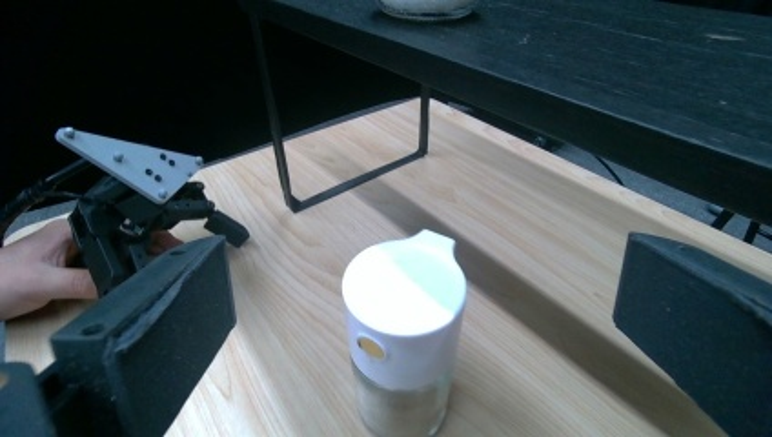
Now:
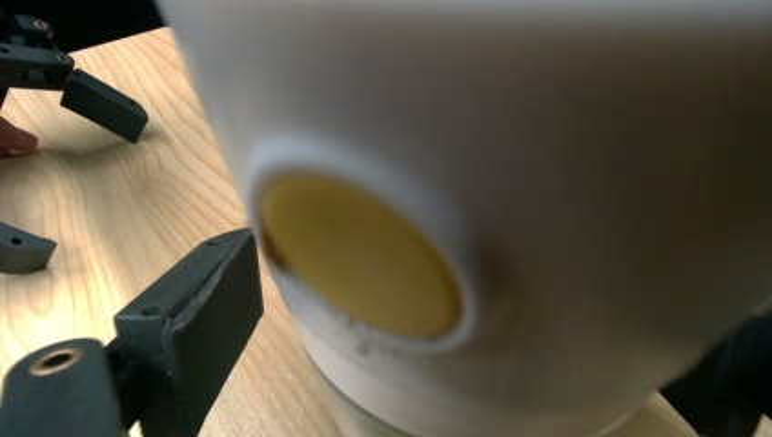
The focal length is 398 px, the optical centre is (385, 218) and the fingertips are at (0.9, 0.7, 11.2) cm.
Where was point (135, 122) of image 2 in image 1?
[242, 238]
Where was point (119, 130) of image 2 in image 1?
[231, 241]
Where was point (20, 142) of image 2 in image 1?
[174, 246]
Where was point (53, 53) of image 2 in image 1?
[205, 202]
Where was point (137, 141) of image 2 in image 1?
[240, 247]
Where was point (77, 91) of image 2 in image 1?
[215, 221]
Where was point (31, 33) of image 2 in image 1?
[196, 191]
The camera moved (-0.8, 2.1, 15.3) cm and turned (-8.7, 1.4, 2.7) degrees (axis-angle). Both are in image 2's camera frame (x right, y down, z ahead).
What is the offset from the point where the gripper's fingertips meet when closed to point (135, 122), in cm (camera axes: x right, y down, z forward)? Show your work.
Match in image 1: (242, 238)
Lens distortion: small
Corrected for the turn = (242, 238) rotated by (8.7, -1.4, -2.7) degrees = (230, 184)
Shift in x = 230 - 135 = 95 px
Pixels from centre = 230 - 385 = -155 px
Depth = (focal length * move right - pixels from centre * move ahead) / shift = (398 * (-0.8) - (-155) * 15.3) / 95 = (-318.4 - (-2371.5)) / 95 = 2053.1 / 95 = 21.6 cm
Right of the camera ≈ -13.7 cm
Down from the camera ≈ -5.3 cm
From the fingertips = (right, down, depth) - fingertips = (-13.7, -5.3, 21.6) - (0.9, 0.7, 11.2) = (-14.6, -6.0, 10.4) cm
Would the fingertips close on that exact spot? no
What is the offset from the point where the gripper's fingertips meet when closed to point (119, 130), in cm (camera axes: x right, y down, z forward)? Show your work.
Match in image 1: (231, 241)
Lens distortion: small
Corrected for the turn = (231, 241) rotated by (8.7, -1.4, -2.7) degrees = (219, 188)
Shift in x = 219 - 119 = 100 px
Pixels from centre = 219 - 385 = -166 px
Depth = (focal length * move right - pixels from centre * move ahead) / shift = (398 * (-0.8) - (-166) * 15.3) / 100 = (-318.4 - (-2539.8)) / 100 = 2221.4 / 100 = 22.2 cm
Right of the camera ≈ -15.0 cm
Down from the camera ≈ -5.0 cm
From the fingertips = (right, down, depth) - fingertips = (-15.0, -5.0, 22.2) - (0.9, 0.7, 11.2) = (-15.9, -5.7, 11.0) cm
Would the fingertips close on that exact spot? no
